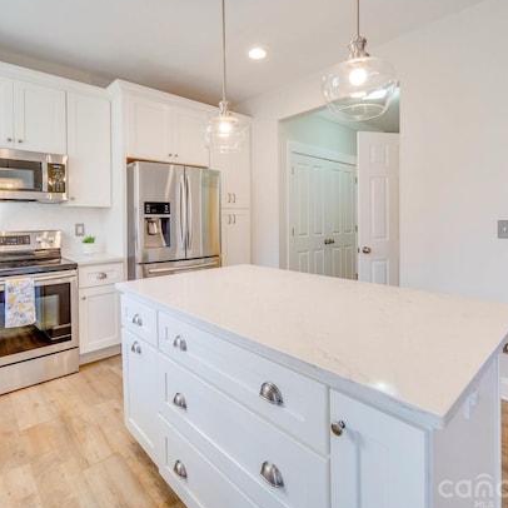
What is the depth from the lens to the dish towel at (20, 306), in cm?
231.8
